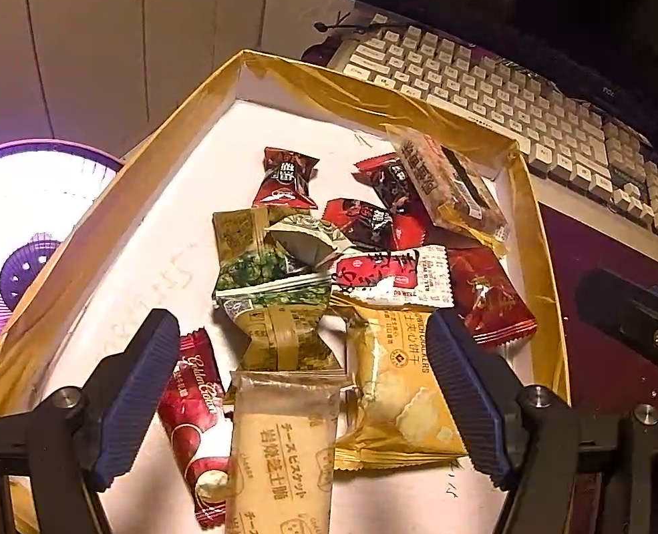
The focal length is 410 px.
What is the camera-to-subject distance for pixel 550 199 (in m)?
0.325

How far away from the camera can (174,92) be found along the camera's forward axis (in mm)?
1306

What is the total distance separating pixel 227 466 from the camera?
0.141 m

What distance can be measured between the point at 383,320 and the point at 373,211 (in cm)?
8.2

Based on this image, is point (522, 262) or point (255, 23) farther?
point (255, 23)

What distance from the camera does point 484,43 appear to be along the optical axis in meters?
0.377

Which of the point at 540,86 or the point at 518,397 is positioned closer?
the point at 518,397

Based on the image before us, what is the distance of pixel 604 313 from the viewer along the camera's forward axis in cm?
11.2

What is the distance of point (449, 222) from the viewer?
0.230m

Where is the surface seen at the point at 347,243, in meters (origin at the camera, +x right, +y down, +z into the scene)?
(0.010, -0.013, 0.226)

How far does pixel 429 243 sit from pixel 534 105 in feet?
0.794

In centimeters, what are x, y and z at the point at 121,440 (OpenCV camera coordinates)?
(-4.3, 3.9, 7.5)

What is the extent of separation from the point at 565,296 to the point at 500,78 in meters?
0.233

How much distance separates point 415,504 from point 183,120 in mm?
248

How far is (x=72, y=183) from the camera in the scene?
46.5cm

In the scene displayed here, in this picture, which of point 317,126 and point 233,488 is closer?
point 233,488

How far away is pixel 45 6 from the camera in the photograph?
24.34 inches

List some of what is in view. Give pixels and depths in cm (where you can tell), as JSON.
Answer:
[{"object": "red Golden Court stick", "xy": [192, 427], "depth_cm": 14.9}, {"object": "shallow cardboard box", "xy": [376, 95], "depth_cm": 29.0}, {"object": "glowing heater", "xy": [9, 234], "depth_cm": 44.2}, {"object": "yellow cracker bag", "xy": [403, 395], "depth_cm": 16.4}, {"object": "clear cheese-biscuit pack", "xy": [278, 474]}]
